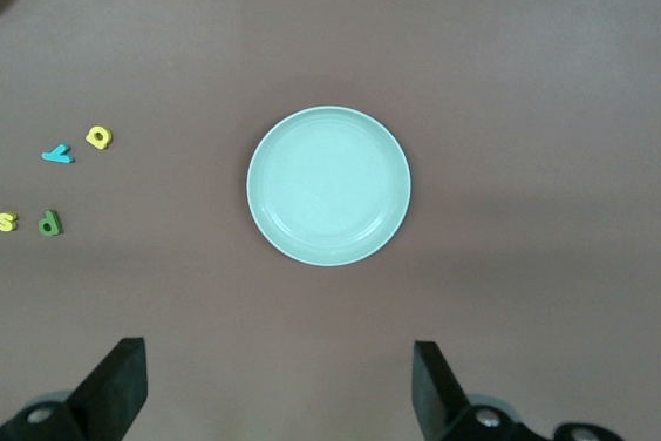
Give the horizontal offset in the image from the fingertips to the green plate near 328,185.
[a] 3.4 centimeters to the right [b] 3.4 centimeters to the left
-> a
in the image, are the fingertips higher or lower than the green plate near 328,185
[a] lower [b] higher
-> a
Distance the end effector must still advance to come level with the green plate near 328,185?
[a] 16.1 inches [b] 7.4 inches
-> a
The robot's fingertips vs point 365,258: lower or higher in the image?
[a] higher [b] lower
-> b
